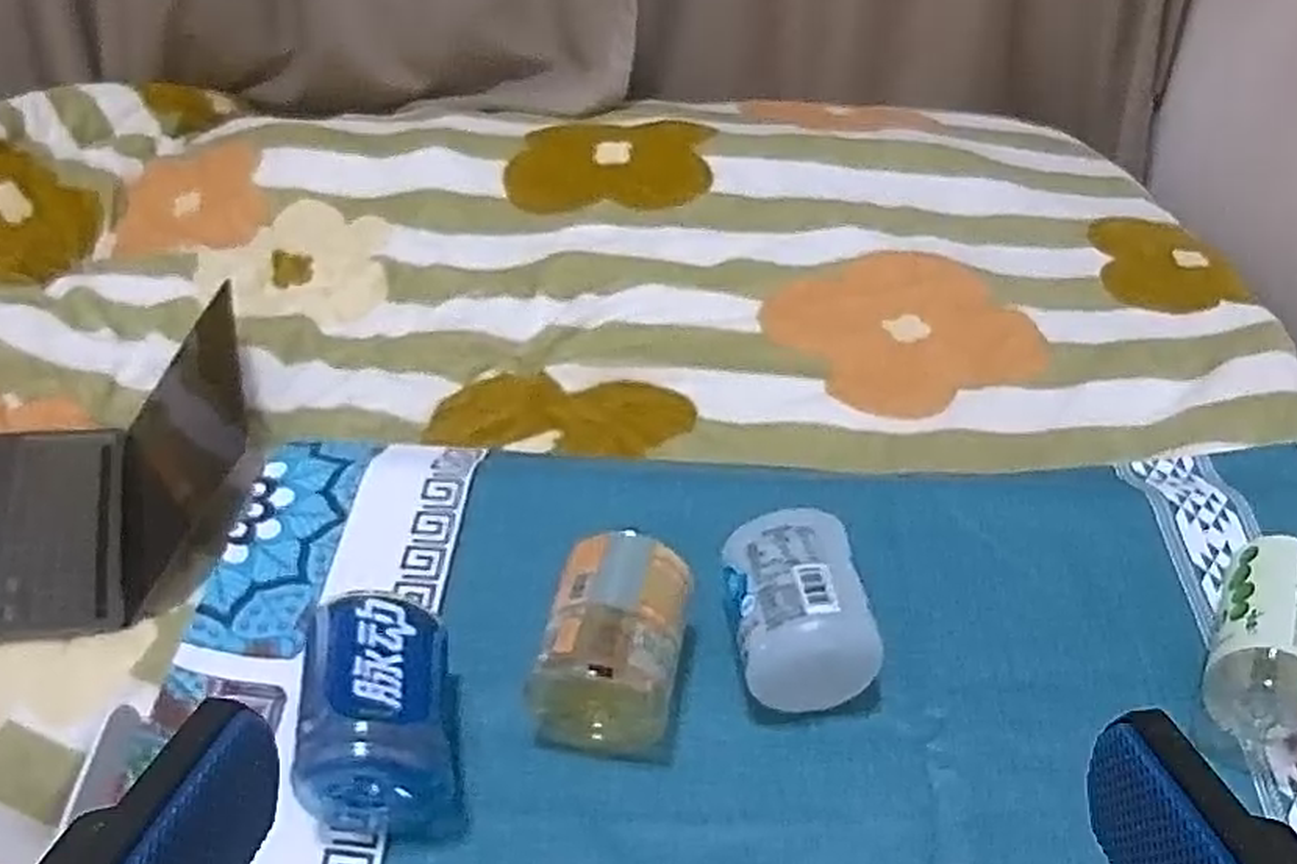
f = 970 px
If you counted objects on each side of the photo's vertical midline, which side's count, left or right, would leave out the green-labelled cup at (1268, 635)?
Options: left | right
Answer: left
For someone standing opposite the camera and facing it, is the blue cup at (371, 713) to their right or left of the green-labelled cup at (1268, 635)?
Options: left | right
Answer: right
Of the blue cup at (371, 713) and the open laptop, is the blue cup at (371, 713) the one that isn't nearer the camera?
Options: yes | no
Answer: no
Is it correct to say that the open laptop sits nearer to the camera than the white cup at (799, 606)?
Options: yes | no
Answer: no
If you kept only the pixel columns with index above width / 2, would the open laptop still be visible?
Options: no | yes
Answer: no
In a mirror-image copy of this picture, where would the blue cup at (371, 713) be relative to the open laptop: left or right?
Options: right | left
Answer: left
